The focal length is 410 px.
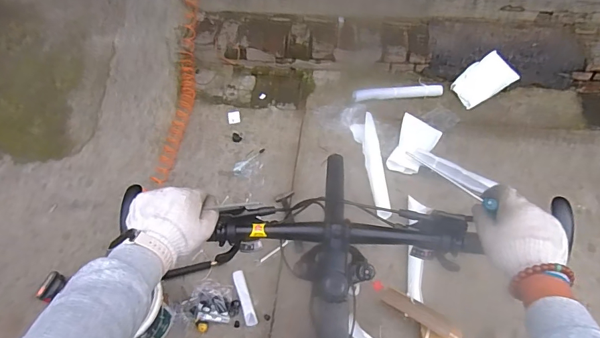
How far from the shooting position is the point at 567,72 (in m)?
2.068

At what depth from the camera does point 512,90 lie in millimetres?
2123

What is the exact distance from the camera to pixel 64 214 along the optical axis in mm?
1797

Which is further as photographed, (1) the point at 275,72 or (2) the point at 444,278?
(1) the point at 275,72

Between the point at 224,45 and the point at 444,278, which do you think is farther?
the point at 224,45

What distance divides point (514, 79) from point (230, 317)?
173.0 centimetres

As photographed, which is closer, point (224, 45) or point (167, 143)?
point (167, 143)

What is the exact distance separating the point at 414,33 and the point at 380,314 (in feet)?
4.712

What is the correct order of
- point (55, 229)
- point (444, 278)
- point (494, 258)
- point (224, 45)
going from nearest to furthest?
point (494, 258), point (444, 278), point (55, 229), point (224, 45)

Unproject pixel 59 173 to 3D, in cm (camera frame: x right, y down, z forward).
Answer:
(-111.3, 2.0, 191.2)

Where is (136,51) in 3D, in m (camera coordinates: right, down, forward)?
(-0.849, -0.610, 2.138)

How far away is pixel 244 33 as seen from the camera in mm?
2245

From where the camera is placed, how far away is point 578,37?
2156mm

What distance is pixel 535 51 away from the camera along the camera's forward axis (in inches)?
81.24

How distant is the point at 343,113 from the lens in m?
1.966

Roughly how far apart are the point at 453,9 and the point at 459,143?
752mm

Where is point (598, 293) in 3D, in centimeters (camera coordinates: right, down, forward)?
(111.8, 46.4, 154.1)

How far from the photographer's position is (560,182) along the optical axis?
1.811m

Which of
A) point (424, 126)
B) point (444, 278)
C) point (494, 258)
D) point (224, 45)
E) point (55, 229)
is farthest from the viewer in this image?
point (224, 45)

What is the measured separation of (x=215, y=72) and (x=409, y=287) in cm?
143.2

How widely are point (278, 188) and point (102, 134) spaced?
0.890m

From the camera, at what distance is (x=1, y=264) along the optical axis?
1730mm

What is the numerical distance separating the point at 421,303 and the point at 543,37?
5.004 ft
